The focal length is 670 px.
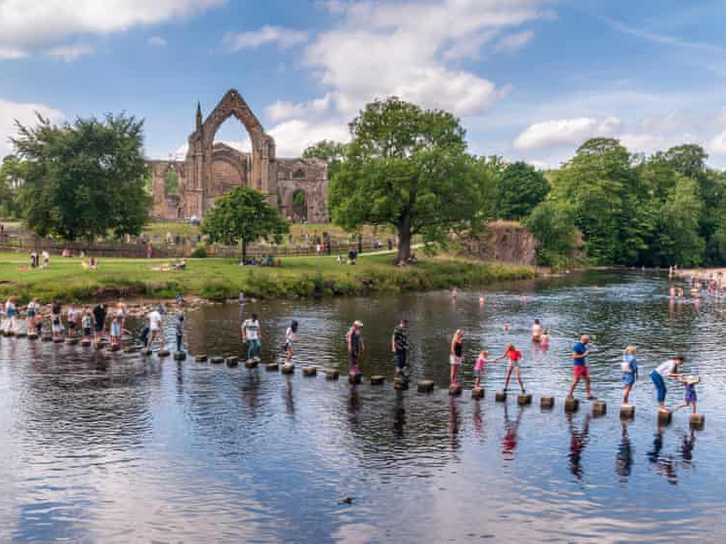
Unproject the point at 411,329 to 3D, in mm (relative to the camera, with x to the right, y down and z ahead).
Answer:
(2762, 3262, 38530)

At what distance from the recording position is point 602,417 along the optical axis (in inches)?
783

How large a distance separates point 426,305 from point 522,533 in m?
37.7

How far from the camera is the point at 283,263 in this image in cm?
6254

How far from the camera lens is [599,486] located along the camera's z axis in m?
14.7

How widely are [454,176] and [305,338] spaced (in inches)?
1411

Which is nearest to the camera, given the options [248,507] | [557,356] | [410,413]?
[248,507]

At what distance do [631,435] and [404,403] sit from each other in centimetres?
678

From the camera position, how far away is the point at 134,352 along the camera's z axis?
29.4 metres

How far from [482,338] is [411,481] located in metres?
21.3

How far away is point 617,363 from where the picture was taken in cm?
2914

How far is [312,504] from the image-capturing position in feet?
45.3

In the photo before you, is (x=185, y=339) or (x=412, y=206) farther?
(x=412, y=206)

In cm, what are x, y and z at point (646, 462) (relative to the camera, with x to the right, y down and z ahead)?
(683, 459, 1616)

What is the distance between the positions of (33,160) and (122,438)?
176ft

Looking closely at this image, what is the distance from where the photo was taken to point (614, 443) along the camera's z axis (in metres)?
17.6

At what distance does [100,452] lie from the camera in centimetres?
1654

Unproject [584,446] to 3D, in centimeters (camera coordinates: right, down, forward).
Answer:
(570, 449, 1733)

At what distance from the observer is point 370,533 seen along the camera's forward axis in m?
12.6

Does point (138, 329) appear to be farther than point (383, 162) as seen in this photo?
No

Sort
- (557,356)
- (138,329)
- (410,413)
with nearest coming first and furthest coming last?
(410,413), (557,356), (138,329)

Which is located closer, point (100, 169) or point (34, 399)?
point (34, 399)

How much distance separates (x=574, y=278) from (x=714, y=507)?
67495 millimetres
